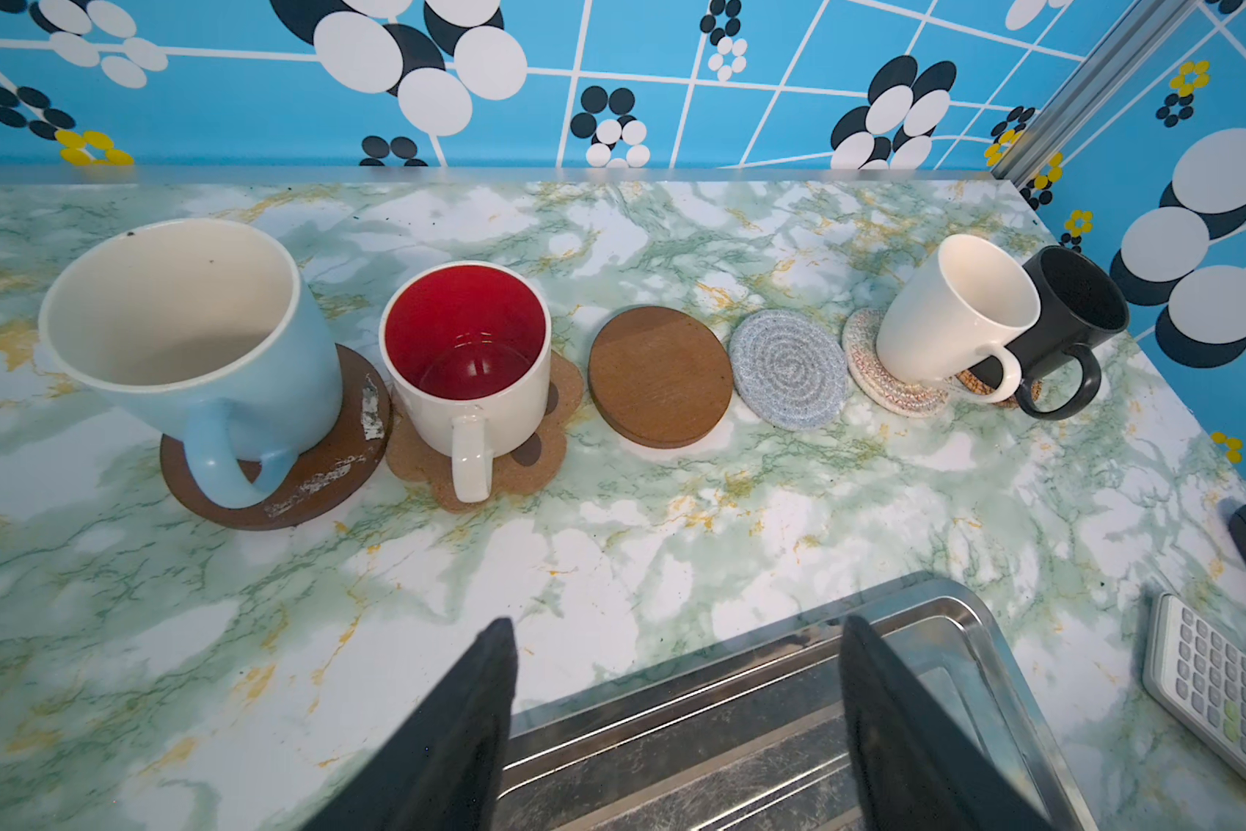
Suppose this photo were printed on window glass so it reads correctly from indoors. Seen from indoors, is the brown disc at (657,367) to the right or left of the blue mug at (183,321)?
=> right
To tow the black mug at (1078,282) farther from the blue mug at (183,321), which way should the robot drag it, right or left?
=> right
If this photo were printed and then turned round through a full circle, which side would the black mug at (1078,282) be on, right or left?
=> right
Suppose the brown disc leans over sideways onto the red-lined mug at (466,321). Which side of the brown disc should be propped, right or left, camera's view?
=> left
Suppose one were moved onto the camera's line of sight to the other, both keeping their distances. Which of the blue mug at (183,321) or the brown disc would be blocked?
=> the brown disc
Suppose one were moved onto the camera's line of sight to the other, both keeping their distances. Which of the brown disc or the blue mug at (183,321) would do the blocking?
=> the blue mug
